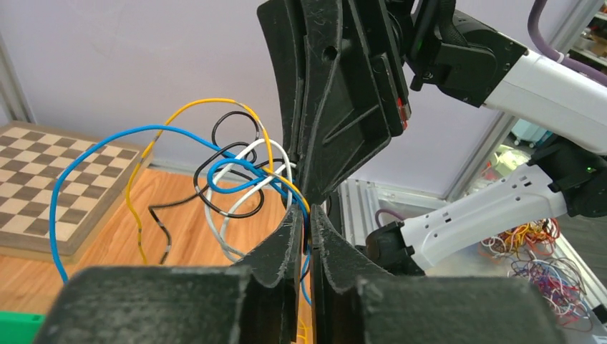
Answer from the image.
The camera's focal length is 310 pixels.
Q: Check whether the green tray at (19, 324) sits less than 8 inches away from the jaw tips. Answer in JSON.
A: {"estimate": false}
